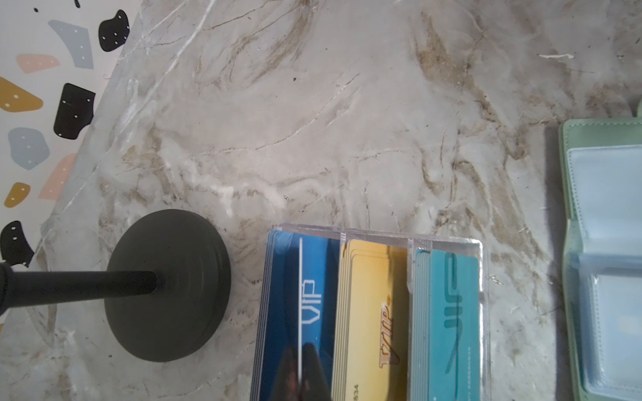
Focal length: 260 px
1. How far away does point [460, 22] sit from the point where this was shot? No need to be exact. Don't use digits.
two hundred nine millimetres
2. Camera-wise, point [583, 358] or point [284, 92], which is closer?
point [583, 358]
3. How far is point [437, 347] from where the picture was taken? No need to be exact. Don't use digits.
one hundred twenty-six millimetres
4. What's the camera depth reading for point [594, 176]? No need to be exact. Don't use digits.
one hundred sixty-three millimetres
